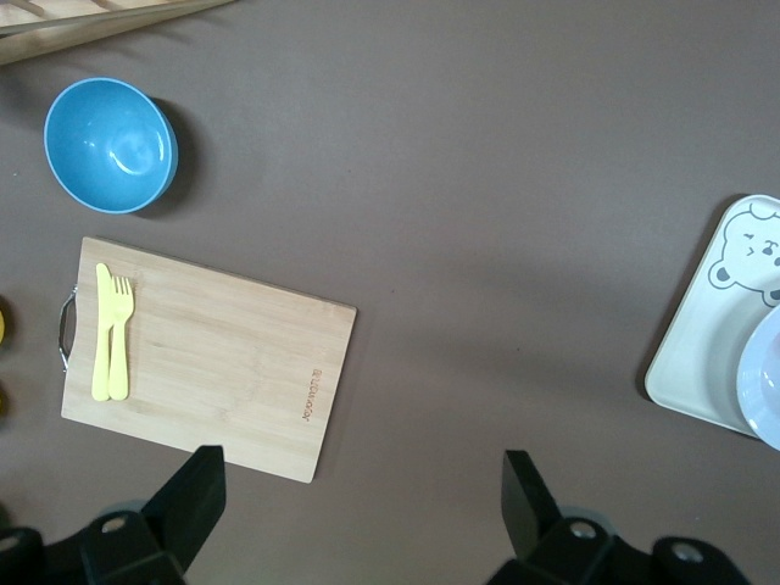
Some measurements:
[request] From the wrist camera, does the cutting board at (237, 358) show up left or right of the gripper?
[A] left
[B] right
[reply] A
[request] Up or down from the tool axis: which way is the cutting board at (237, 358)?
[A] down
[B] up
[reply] A
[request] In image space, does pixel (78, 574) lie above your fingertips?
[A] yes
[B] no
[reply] B
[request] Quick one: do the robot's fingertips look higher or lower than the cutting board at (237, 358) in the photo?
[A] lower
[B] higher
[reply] A
